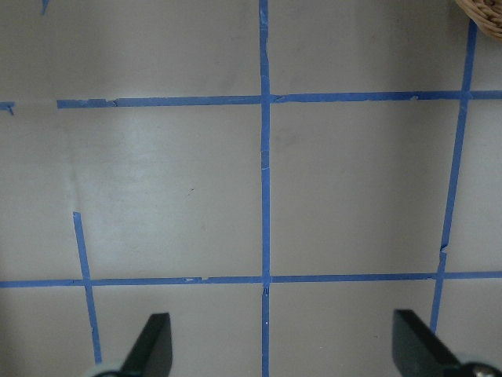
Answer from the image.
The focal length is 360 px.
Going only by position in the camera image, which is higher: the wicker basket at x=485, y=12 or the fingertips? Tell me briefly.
In the camera image, the wicker basket at x=485, y=12 appears higher than the fingertips.
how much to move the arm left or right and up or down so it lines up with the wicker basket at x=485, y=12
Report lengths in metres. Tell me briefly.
0.203m to the right and 0.201m up, then it's aligned.
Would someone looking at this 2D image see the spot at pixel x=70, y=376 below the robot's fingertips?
Yes.
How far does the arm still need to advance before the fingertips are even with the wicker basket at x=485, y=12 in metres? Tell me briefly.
0.200m from the fingertips.
